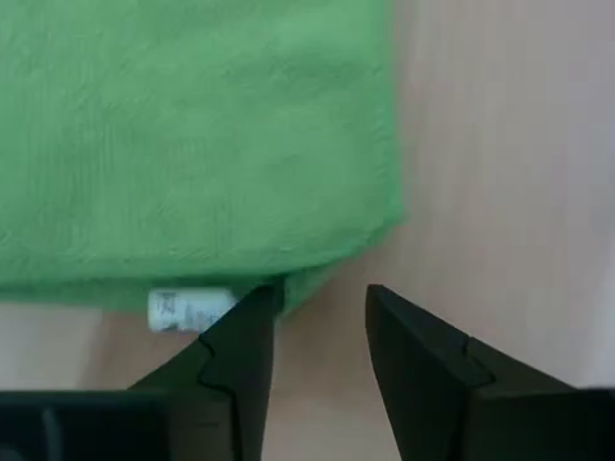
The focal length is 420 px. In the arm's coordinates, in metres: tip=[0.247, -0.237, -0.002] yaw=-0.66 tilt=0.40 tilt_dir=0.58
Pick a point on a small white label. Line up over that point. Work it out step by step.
Small white label: pixel (186, 309)
Where the gripper would land: (314, 301)
Gap right in the picture ≈ -0.036 m
Gap up in the picture ≈ 0.000 m
Picture right, in the arm's axes = (cos(yaw), sin(yaw)) = (cos(-0.66), sin(-0.66)) = (0.790, -0.613)
Picture up, in the arm's axes = (-sin(yaw), cos(yaw)) = (0.613, 0.790)
Move = gap right × picture right + gap up × picture up = -0.036 × (0.790, -0.613) + 0.000 × (0.613, 0.790) = (-0.028, 0.022) m
Goal = tip + move = (0.247, -0.237) + (-0.028, 0.022) = (0.219, -0.215) m
Length of the move = √((-0.028)² + 0.022²) = 0.036 m
Already lined up (within 0.02 m)? 0.036 ≥ 0.02, so no
